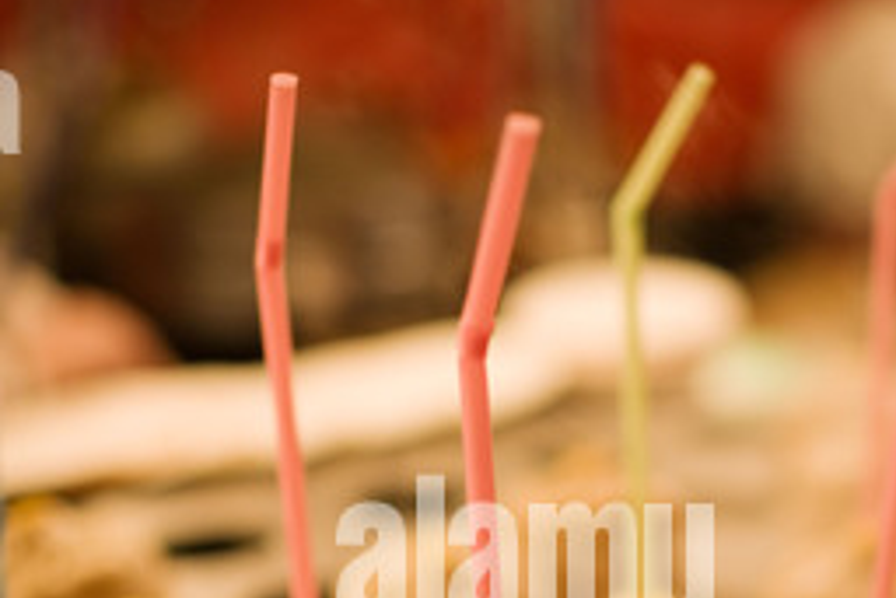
depth reading for the green drinking straw at x=635, y=257:
79 centimetres.
camera range to the pink drinking straw at x=481, y=452:
64 centimetres.
range to the point at x=589, y=596:
100 centimetres.
camera-to-point at x=190, y=501 distance:
117 centimetres.
the point at x=134, y=480 observed depth:
119 centimetres.
